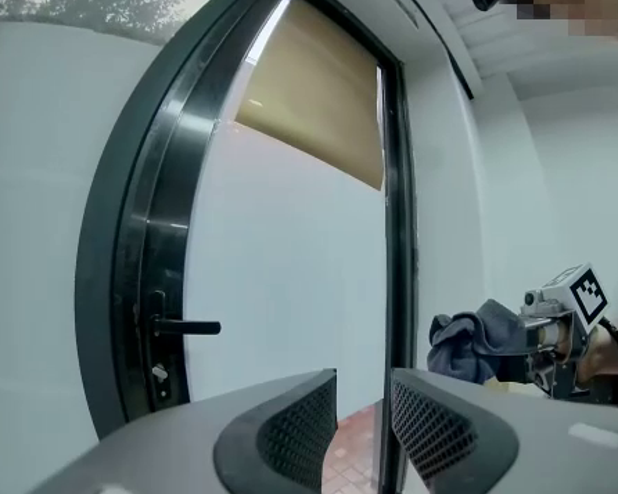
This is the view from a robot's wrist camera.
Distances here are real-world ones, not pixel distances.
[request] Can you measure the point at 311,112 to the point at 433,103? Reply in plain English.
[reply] Looks like 0.71 m.
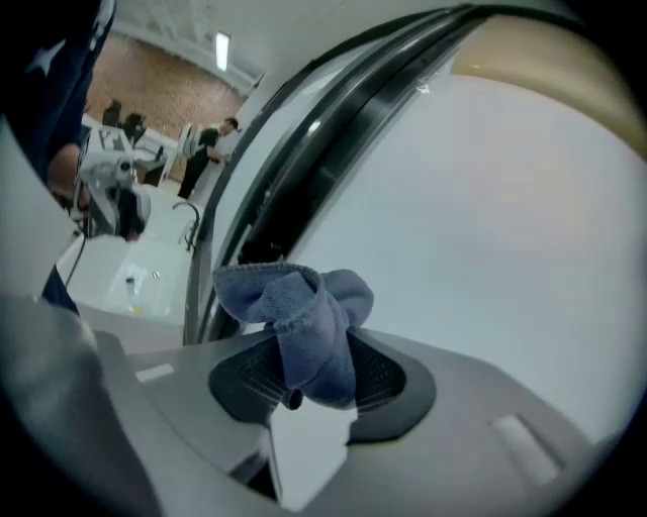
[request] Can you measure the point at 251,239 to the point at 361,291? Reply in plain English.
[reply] Looks like 0.23 m.
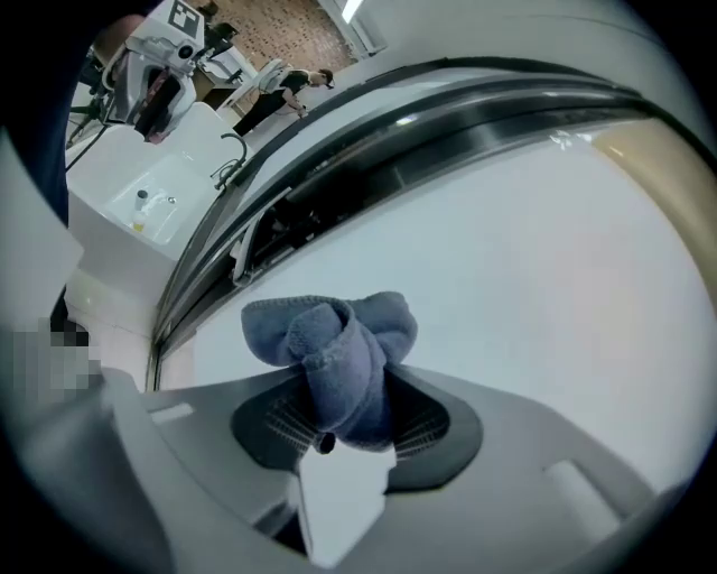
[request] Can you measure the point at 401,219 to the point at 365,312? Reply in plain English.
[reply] Looks like 0.11 m.
